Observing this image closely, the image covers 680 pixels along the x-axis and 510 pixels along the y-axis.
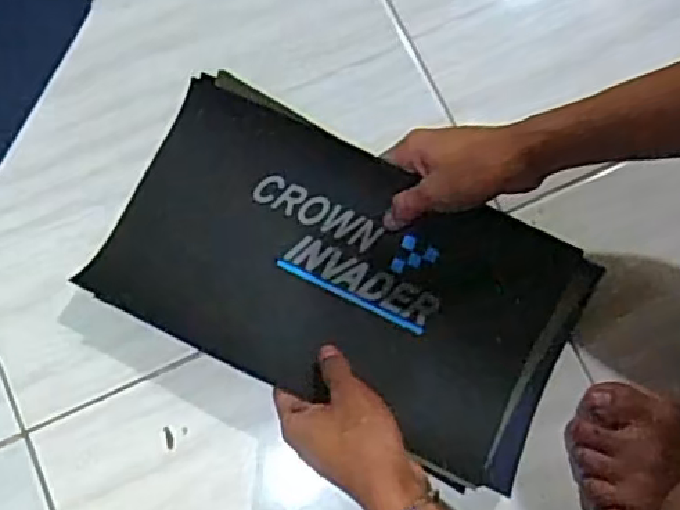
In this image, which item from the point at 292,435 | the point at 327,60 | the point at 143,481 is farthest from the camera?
the point at 327,60

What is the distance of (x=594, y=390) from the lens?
0.588 meters

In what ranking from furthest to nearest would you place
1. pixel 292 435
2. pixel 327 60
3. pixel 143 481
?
pixel 327 60 > pixel 143 481 > pixel 292 435

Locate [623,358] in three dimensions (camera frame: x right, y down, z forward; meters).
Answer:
(0.213, 0.077, 0.594)

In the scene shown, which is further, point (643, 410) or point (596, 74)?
point (596, 74)

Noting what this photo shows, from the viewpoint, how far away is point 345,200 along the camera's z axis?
620 mm

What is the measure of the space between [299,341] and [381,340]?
0.204 ft

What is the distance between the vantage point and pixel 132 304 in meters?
0.585

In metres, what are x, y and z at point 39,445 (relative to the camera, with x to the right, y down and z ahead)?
(-0.222, 0.141, 0.581)

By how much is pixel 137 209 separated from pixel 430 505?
0.319m

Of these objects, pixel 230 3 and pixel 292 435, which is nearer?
pixel 292 435

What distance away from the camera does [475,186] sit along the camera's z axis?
52.6cm

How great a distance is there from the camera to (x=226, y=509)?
56.9 cm

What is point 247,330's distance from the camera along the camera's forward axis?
595 millimetres

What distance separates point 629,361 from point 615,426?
1.98 inches

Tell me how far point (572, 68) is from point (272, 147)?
0.263m

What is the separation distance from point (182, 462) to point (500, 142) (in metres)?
0.322

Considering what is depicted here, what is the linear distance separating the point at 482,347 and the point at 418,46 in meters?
0.259

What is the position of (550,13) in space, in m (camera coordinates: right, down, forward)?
(0.181, -0.208, 0.678)

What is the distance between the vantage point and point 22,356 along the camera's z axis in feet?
1.955

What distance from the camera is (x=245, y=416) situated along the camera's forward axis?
0.578 meters

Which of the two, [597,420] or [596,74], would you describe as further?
[596,74]

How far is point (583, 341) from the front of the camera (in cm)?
59.5
